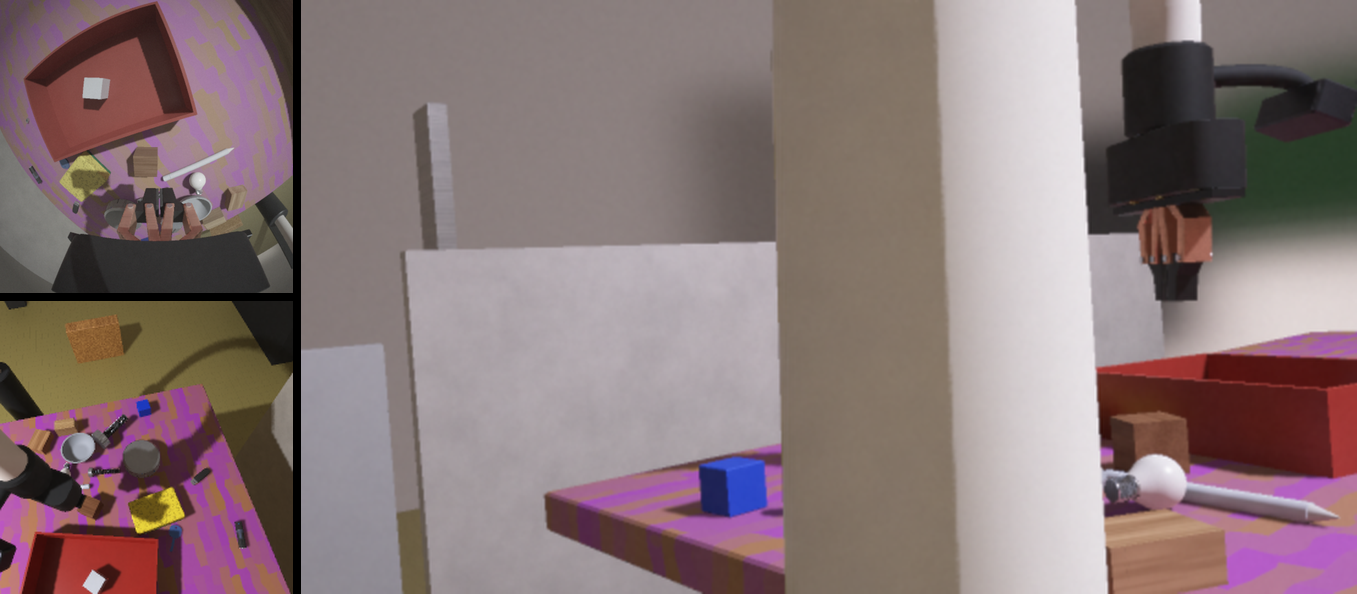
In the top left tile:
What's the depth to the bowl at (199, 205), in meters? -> 0.274 m
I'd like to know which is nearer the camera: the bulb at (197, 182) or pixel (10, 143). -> the bulb at (197, 182)
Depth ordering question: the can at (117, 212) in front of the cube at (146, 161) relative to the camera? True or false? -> false
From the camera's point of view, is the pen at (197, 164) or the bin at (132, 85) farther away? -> the pen
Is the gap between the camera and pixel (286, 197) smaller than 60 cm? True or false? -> false
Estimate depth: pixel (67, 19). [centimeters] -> 15.4 cm
